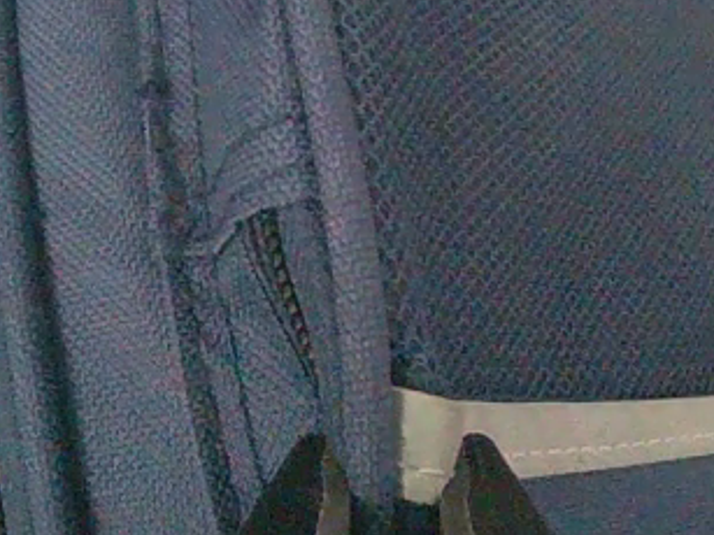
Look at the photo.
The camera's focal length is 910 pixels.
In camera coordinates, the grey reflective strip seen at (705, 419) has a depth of 13.5 centimeters.
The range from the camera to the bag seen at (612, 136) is 13.0 centimeters.
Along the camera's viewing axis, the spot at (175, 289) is 10.9 centimeters out.
